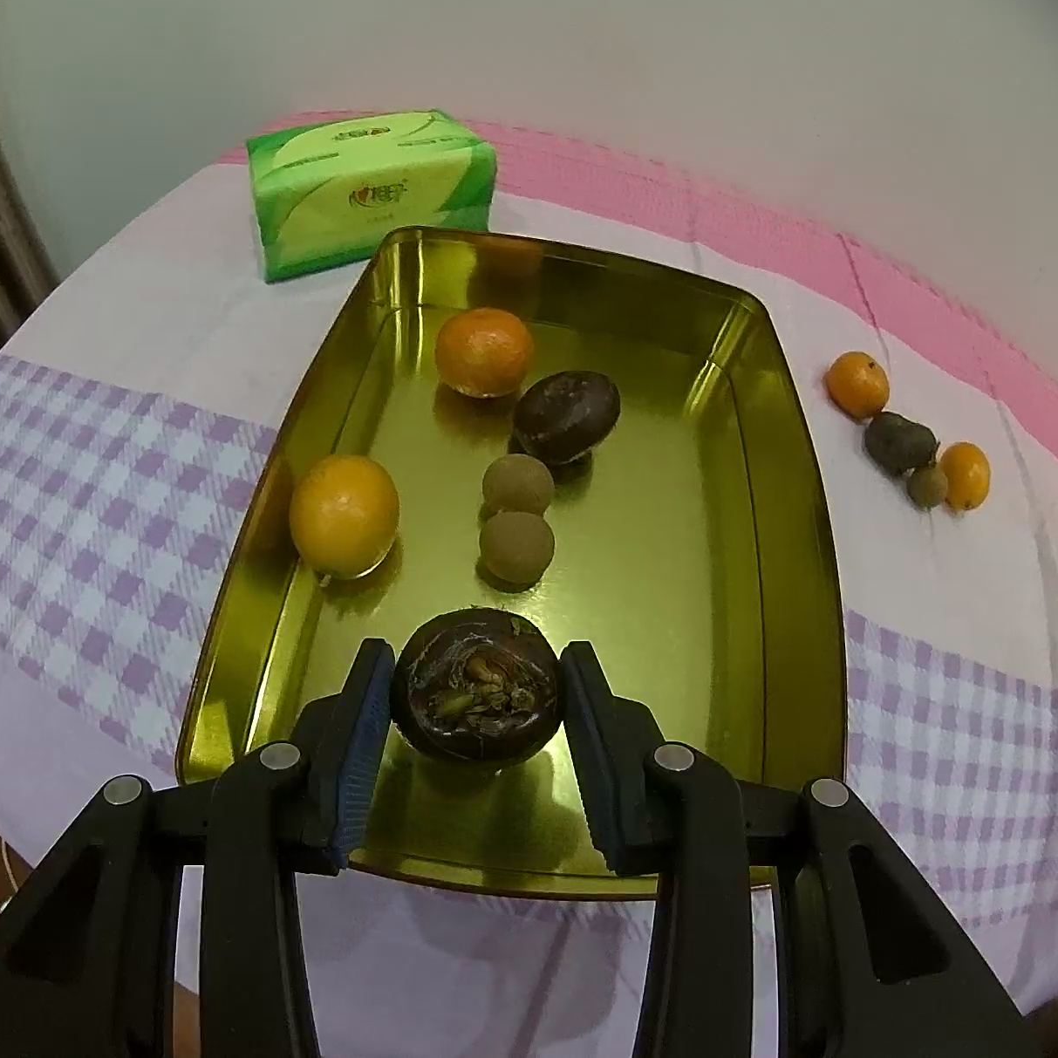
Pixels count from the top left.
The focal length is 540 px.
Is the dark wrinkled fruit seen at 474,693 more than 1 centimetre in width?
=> yes
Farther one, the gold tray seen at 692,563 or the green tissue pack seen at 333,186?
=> green tissue pack
